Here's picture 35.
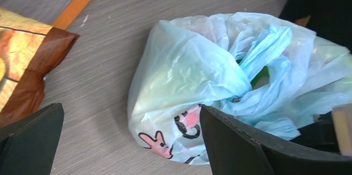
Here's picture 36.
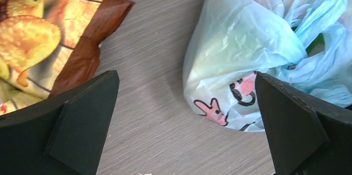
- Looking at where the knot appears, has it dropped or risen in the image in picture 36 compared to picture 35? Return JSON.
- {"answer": "risen"}
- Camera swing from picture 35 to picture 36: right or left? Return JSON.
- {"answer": "left"}
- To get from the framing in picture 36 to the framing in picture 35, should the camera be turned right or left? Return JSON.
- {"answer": "right"}
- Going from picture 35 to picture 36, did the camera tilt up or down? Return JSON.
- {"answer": "down"}
